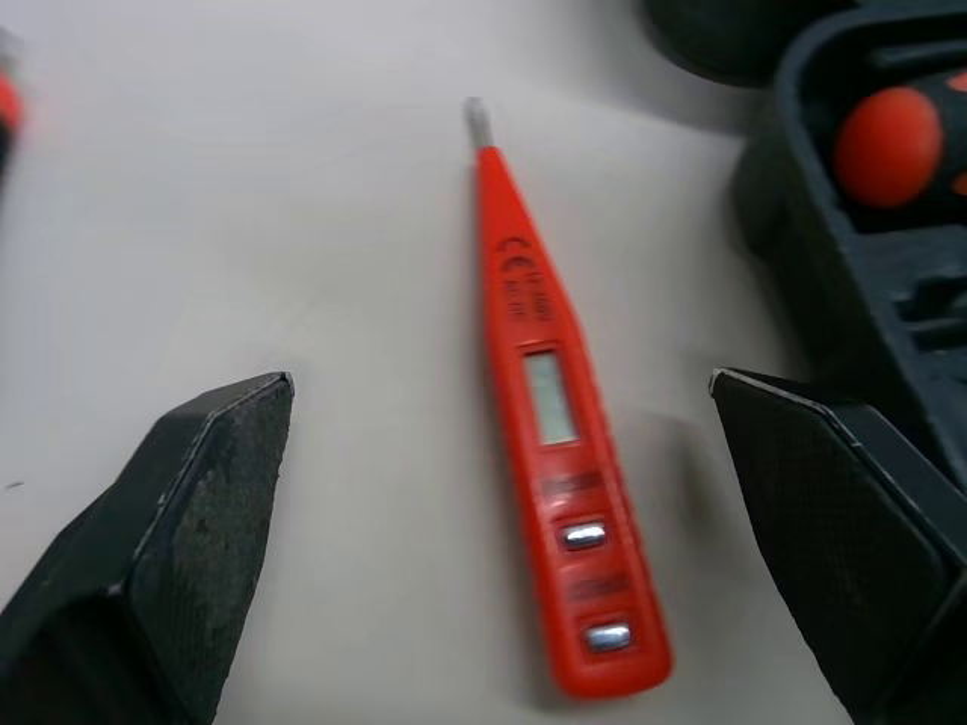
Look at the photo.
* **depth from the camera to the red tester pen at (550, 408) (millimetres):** 100
